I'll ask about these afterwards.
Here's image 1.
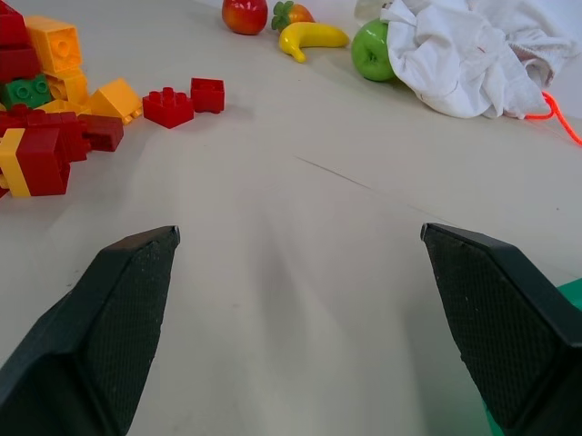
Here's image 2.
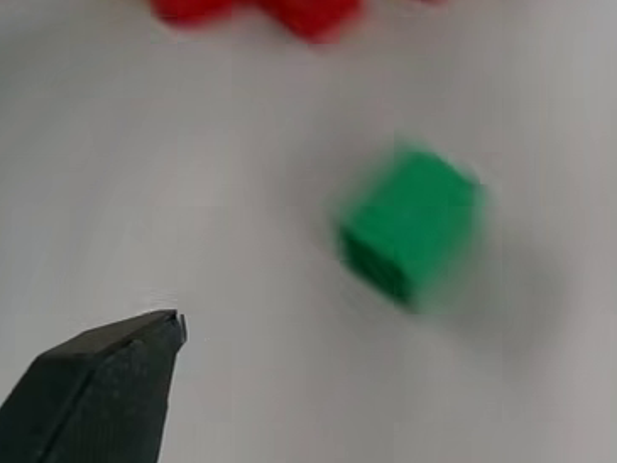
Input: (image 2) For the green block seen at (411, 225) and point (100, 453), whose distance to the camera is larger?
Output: Between point (100, 453) and the green block seen at (411, 225), the one that lies farther from the camera is the green block seen at (411, 225).
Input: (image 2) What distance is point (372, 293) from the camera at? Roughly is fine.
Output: The distance from the camera to point (372, 293) is 22 centimetres.
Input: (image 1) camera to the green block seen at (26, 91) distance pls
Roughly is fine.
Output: The camera's distance to the green block seen at (26, 91) comes out to 24 centimetres.
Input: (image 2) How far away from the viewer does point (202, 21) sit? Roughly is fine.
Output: Point (202, 21) sits 29 centimetres from the camera.
